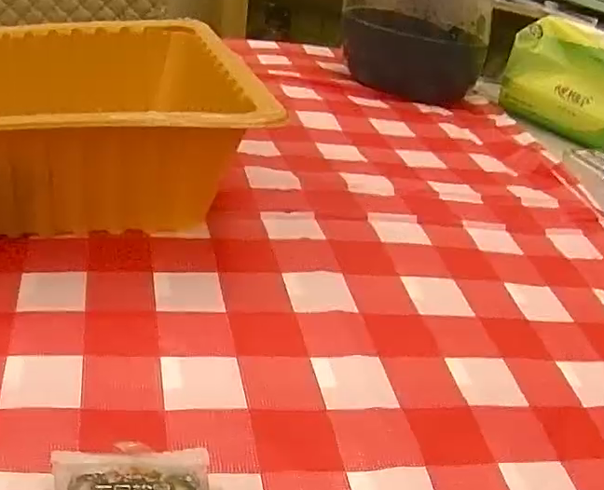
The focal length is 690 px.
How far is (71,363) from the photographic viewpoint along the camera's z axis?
0.233m

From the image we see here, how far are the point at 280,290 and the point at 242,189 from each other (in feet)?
0.309

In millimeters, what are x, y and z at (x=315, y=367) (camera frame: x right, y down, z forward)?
(5, 44, 253)

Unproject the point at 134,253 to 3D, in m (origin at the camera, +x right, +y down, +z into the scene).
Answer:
(-0.073, 0.003, 0.302)

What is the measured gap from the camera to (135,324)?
258 mm

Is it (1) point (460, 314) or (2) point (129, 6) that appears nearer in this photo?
(1) point (460, 314)

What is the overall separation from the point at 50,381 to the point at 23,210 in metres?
0.098

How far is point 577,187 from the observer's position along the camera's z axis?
1.465ft

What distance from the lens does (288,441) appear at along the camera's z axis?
21.7cm

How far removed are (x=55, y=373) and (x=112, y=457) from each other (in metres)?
0.083

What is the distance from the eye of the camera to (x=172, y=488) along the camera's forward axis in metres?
0.148

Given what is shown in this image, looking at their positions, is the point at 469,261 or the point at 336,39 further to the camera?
the point at 336,39

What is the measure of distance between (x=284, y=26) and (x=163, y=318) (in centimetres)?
126.9

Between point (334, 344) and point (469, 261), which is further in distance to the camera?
point (469, 261)

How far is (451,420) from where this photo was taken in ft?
0.785

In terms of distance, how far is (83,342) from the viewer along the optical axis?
9.61 inches

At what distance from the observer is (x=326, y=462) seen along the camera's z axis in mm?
212

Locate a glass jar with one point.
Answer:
[417, 11]
